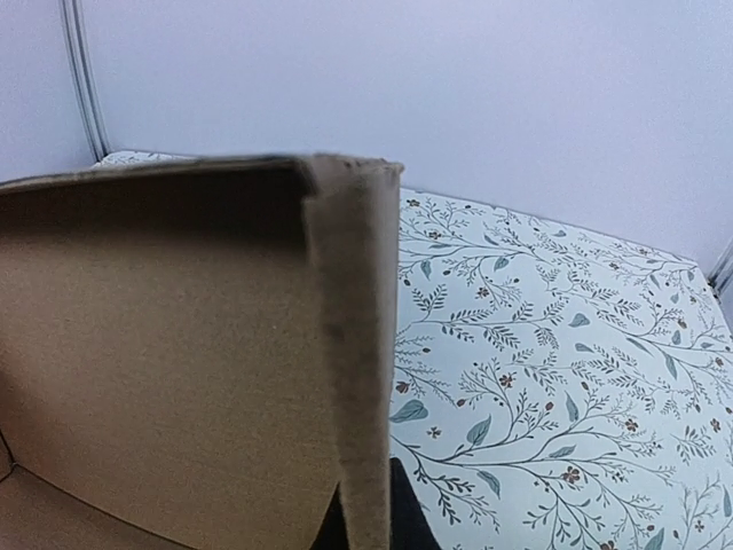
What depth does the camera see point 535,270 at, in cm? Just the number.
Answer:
45
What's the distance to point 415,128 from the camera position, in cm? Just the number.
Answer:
51
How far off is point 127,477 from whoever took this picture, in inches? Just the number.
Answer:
6
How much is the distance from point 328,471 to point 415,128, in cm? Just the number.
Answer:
47
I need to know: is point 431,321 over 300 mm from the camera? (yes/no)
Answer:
yes
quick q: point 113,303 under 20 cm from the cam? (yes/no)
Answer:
yes
